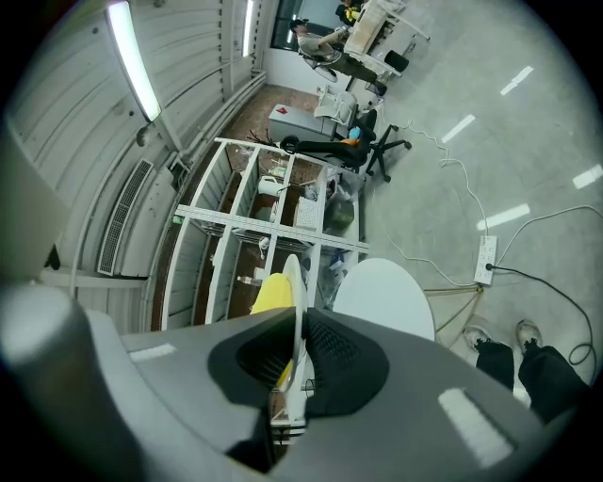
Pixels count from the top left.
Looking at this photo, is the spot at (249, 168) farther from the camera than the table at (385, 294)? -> Yes
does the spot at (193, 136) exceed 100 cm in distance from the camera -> Yes
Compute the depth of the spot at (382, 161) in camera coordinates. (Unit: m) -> 1.243
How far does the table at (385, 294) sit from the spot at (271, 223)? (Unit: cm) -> 107.1
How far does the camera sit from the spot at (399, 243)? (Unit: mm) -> 1026
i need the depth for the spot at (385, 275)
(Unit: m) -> 0.390
